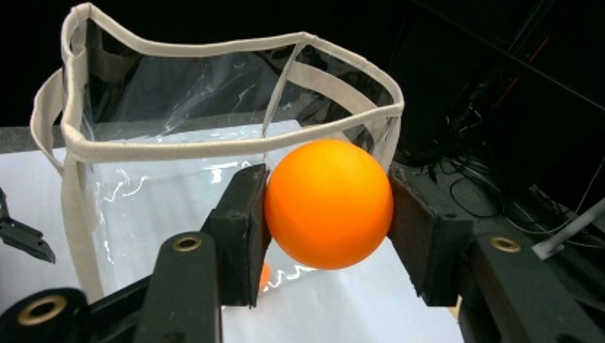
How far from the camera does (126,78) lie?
28.0cm

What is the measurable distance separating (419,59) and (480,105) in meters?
0.60

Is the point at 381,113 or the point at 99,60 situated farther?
the point at 99,60

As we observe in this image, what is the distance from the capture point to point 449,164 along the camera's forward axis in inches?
70.04

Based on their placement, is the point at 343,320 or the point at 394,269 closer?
the point at 343,320

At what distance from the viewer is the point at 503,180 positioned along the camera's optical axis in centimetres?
160.4

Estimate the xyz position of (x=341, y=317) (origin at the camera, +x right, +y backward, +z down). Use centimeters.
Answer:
(4.2, -33.7, 15.6)

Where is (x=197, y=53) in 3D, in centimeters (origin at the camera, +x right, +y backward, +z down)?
(-8.7, -26.2, -9.8)

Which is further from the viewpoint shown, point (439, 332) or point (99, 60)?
point (439, 332)

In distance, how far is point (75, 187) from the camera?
0.473ft

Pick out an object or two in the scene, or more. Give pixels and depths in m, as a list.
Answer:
- held ball (330, 203): 0.075 m

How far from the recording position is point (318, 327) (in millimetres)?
323

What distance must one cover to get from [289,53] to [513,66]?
33.38 inches

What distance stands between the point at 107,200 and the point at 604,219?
1718 millimetres

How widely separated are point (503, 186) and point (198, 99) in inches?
66.79

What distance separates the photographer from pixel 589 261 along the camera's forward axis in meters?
1.45

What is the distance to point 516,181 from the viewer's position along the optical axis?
1.50 meters

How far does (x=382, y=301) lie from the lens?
1.188ft
